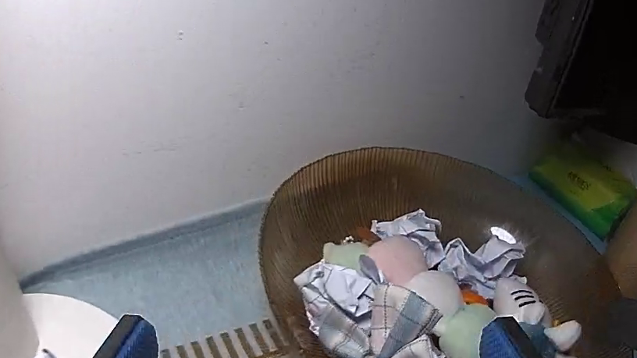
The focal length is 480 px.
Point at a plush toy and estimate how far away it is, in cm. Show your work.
Location: (438, 282)
Edge pixels: (419, 273), (461, 306)
Span in the image = √((461 − 419)² + (306 − 273)²) = 53 px
Physical span ≈ 3.6 cm
Depth = focal length × physical span / span in the image = 480 × 3.6 / 53 = 32.6 cm
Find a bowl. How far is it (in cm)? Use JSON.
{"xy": [347, 190], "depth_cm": 39.2}
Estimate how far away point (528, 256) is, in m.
0.377
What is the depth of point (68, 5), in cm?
21.3
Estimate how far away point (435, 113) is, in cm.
42.2
